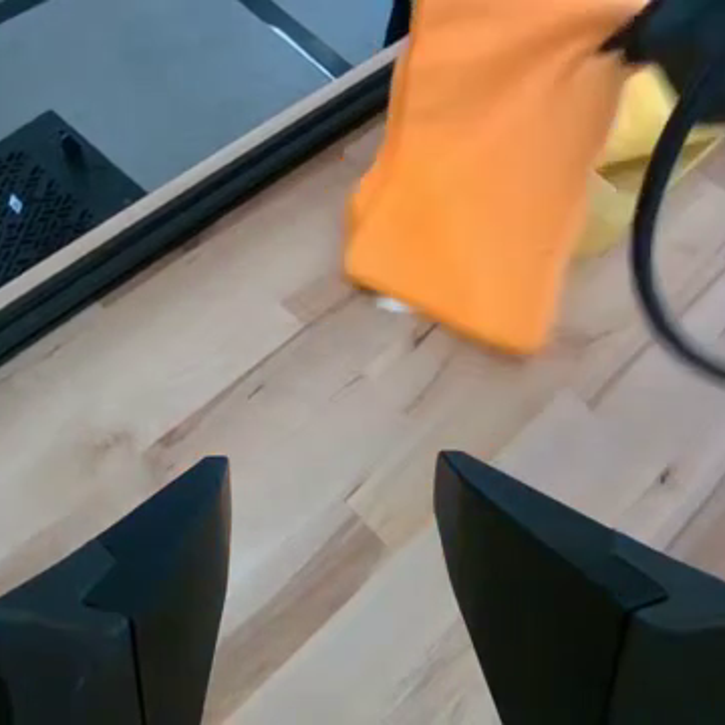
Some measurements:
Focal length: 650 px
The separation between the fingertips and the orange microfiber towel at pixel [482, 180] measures 327mm.
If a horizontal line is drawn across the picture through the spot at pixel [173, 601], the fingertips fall above it.
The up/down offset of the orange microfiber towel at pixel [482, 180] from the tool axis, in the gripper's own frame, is 29mm up.
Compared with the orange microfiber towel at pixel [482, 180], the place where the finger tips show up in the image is lower.
